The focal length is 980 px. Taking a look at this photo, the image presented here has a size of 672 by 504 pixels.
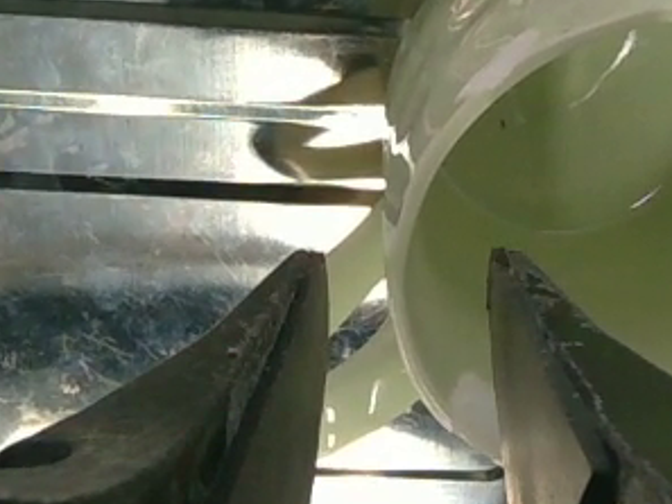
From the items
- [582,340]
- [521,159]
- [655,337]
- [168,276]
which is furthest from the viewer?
[168,276]

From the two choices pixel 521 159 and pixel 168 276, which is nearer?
pixel 521 159

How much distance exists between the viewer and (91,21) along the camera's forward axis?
222 mm

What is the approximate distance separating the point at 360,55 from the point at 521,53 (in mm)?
87

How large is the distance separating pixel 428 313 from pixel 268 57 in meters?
0.09

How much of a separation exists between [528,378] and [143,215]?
0.525ft

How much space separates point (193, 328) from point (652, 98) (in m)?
0.13

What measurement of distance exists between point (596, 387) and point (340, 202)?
0.16 meters

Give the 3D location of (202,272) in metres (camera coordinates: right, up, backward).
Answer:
(-0.033, -0.005, -0.254)

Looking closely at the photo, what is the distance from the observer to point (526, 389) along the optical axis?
0.11 metres

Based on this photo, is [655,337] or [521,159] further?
[521,159]

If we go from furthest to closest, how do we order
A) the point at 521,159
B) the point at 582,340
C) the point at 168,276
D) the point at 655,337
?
the point at 168,276 → the point at 521,159 → the point at 655,337 → the point at 582,340

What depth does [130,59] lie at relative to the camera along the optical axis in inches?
8.93

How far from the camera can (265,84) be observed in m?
0.23

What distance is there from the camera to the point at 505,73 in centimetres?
14.0

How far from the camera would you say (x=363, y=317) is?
255 mm

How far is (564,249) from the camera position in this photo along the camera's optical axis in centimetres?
23.2

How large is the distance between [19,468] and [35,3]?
171 mm

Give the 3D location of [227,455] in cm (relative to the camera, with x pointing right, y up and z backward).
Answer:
(-0.8, -1.6, -7.9)

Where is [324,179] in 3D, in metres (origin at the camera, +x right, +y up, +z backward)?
(-0.002, 0.018, -0.241)

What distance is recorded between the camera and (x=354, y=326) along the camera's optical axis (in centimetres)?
25.7

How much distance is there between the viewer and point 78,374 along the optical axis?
270 millimetres
